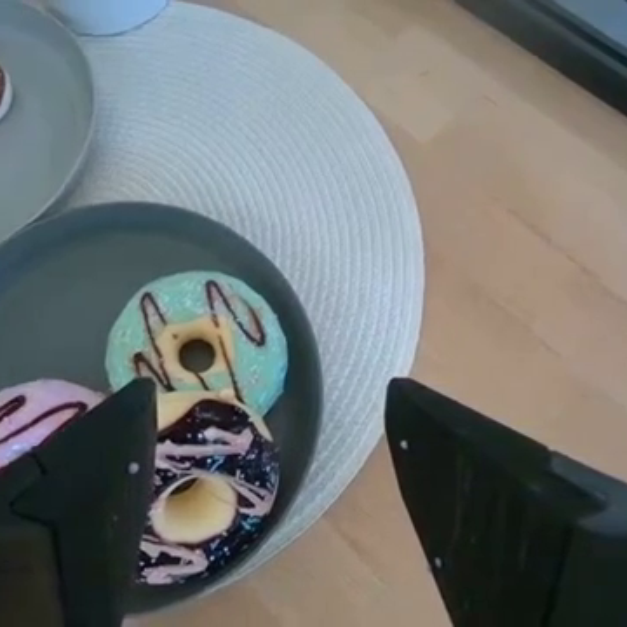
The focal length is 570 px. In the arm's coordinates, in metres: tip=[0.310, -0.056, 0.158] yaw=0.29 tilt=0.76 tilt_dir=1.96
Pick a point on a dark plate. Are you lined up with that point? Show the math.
Dark plate: pixel (14, 340)
Going straight down, the gripper lands at: (285, 486)
Error right in the image ≈ -0.137 m
Error up in the image ≈ 0.074 m
Image right, in the arm's axes = (cos(yaw), sin(yaw)) = (cos(0.29), sin(0.29)) = (0.958, 0.286)
Image up, in the arm's axes = (-sin(yaw), cos(yaw)) = (-0.286, 0.958)
Move = error right × image right + error up × image up = -0.137 × (0.958, 0.286) + 0.074 × (-0.286, 0.958) = (-0.152, 0.032) m
Goal = tip + move = (0.310, -0.056) + (-0.152, 0.032) = (0.158, -0.024) m
Distance to move = √((-0.152)² + 0.032²) = 0.155 m
Lined up (within 0.02 m)? 0.155 ≥ 0.02, so no
